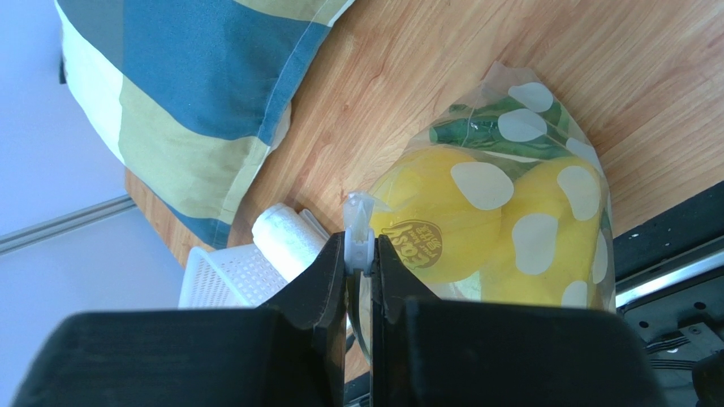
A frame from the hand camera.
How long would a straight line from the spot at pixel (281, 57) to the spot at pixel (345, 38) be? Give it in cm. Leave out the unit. 7.8
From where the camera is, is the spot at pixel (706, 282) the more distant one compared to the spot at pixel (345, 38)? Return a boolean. False
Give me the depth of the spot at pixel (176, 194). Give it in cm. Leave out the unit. 49.2
